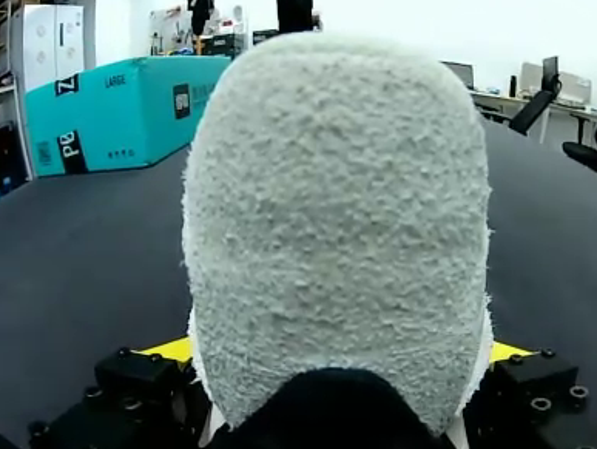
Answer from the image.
What's the camera's distance to the point at (309, 5), in m? No need to be exact. Just the number. Answer: 1.9
What's the camera's distance to the point at (516, 138), in m? No need to be exact. Just the number. Answer: 0.6
What's the camera's distance to the point at (244, 37), in m? No need to be exact. Just the number. Answer: 2.7
What's the camera's distance to the point at (562, 135), in m? No need to be exact. Just the number. Answer: 2.6
What's the camera's distance to the point at (577, 70), in m? No need to be exact. Just the number. Answer: 2.4
What's the camera's distance to the point at (534, 62), in m? No need to be exact. Just the number. Answer: 2.5
